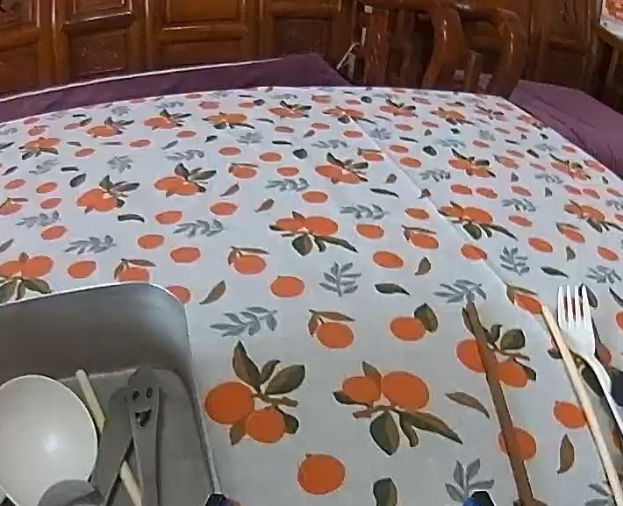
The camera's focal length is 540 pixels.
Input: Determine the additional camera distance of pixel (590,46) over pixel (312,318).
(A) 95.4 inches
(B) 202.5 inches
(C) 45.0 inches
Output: C
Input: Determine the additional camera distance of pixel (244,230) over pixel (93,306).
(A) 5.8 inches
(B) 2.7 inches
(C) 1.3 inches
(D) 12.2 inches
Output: A
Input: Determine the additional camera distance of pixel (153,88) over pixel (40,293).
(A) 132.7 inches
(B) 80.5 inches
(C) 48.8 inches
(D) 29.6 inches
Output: D
